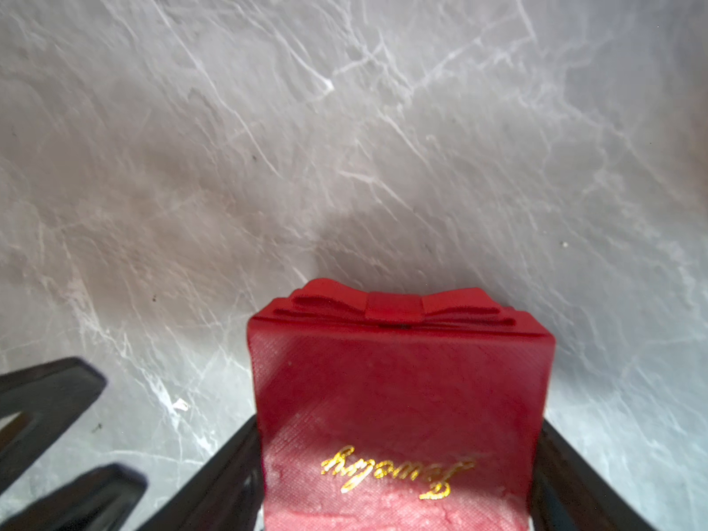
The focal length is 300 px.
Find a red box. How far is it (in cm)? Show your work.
Position in the image: (400, 386)
Opposite edges: (256, 404), (544, 404)
Apparent span = 544 − 256 = 288 px
Real span ≈ 7.7 cm
Depth = focal length × real span / apparent span = 300 × 7.7 / 288 = 8.0 cm
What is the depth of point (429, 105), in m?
0.105
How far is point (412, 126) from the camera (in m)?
0.107
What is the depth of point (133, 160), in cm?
12.5
